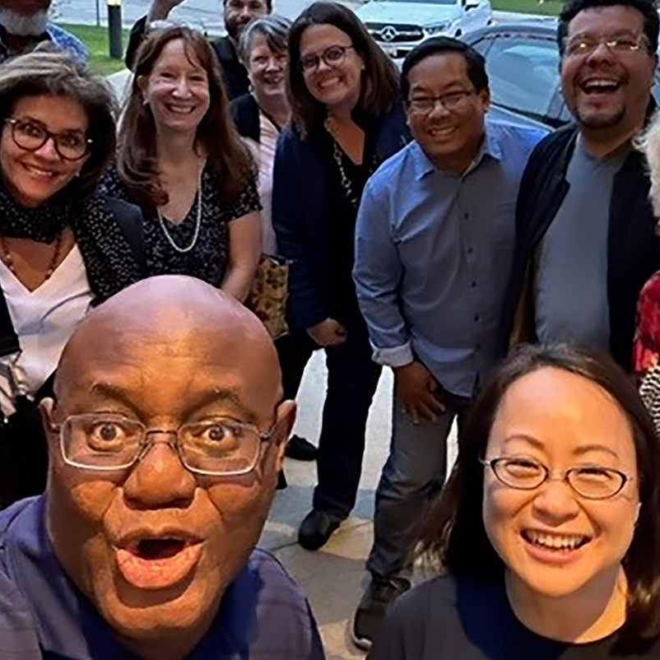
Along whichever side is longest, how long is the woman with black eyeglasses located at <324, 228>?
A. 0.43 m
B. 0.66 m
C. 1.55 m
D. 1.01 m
C
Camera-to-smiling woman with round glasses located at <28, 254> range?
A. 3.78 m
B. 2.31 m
B
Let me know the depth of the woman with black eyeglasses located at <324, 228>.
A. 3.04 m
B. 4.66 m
A
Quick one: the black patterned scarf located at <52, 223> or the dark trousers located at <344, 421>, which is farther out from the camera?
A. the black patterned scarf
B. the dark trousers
B
